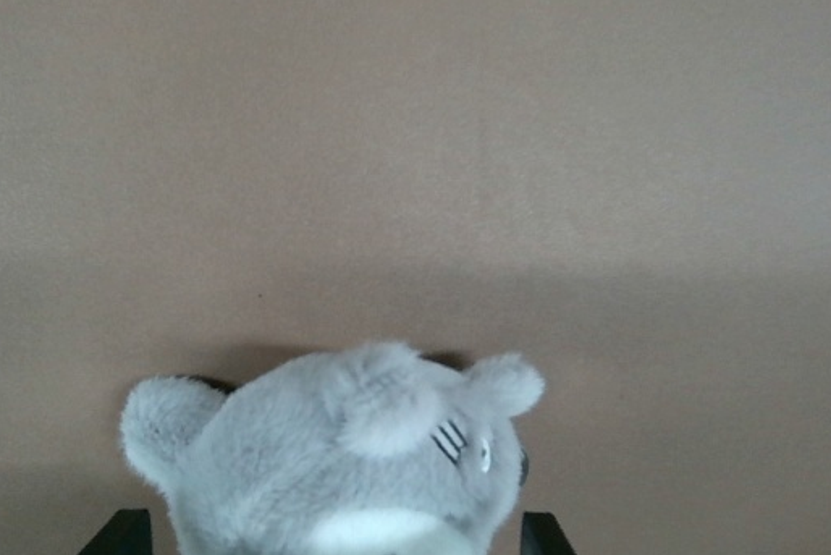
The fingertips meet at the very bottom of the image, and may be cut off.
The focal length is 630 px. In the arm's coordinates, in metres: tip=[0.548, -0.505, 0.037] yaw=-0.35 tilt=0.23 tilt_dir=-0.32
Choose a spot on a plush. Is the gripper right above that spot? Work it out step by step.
Plush: pixel (340, 491)
Where the gripper would land: (336, 548)
Gap right in the picture ≈ -0.004 m
Gap up in the picture ≈ 0.027 m
Picture right, in the arm's axes = (cos(yaw), sin(yaw)) = (cos(-0.35), sin(-0.35)) = (0.939, -0.343)
Picture up, in the arm's axes = (-sin(yaw), cos(yaw)) = (0.343, 0.939)
Move = gap right * picture right + gap up * picture up = -0.004 * (0.939, -0.343) + 0.027 * (0.343, 0.939) = (0.006, 0.027) m
Goal = tip + move = (0.548, -0.505) + (0.006, 0.027) = (0.554, -0.478) m
Length of the move = sqrt(0.006^2 + 0.027^2) = 0.028 m
Lined up (within 0.02 m)? 0.028 >= 0.02, so no
